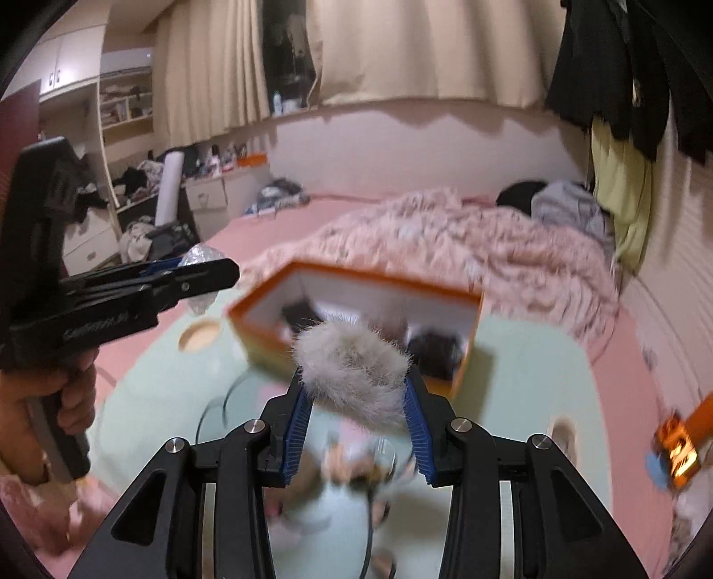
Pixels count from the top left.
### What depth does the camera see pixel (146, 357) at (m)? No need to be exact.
0.34 m.

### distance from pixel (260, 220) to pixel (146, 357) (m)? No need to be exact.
1.21 m.

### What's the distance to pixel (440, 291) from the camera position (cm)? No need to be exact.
28 cm.

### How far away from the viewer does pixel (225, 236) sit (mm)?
1269 mm.

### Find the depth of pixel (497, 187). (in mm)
1186 mm.

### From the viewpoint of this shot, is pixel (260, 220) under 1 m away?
No.

